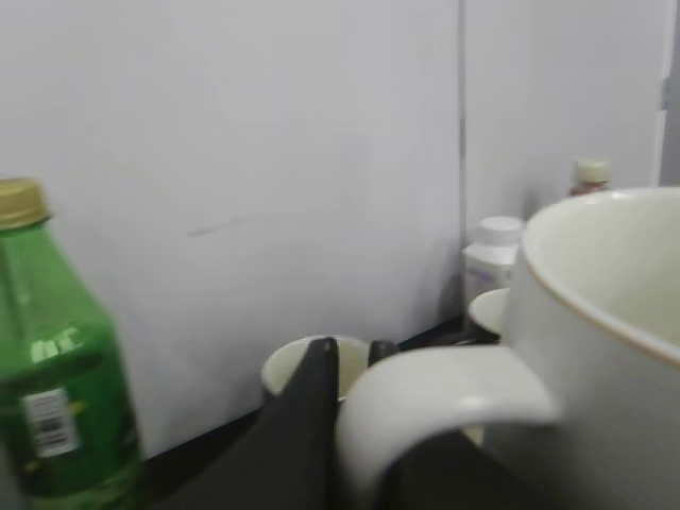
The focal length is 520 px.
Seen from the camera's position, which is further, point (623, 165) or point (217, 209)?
point (623, 165)

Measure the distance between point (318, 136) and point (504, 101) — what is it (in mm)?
223

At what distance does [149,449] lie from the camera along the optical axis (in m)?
0.40

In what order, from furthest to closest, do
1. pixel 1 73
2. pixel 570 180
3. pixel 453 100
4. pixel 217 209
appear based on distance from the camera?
pixel 570 180 > pixel 453 100 > pixel 217 209 > pixel 1 73

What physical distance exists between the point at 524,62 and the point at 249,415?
43.1 cm

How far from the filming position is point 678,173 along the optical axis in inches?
29.93

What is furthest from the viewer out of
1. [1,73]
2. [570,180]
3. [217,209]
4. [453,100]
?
[570,180]

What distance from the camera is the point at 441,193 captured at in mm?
508

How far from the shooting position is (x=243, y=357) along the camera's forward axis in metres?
0.42

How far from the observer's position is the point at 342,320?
47.2 centimetres

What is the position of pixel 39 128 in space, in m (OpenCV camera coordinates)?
(-0.180, -0.066, 0.317)

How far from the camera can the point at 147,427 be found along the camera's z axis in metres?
0.39

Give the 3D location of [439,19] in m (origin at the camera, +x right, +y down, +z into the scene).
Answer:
(0.087, -0.191, 0.461)

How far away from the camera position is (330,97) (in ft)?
1.36

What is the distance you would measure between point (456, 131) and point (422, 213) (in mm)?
85

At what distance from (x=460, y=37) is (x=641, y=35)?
0.31m

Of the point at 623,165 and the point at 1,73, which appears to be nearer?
the point at 1,73

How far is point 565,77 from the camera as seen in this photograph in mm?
578

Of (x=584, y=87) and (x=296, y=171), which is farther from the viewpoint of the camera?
(x=584, y=87)

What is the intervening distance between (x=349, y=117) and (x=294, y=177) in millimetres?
69

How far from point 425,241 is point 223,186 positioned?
0.22 m

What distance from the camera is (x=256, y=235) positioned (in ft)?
1.32

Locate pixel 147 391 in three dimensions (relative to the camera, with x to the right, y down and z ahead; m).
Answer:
(-0.141, 0.113, 0.385)
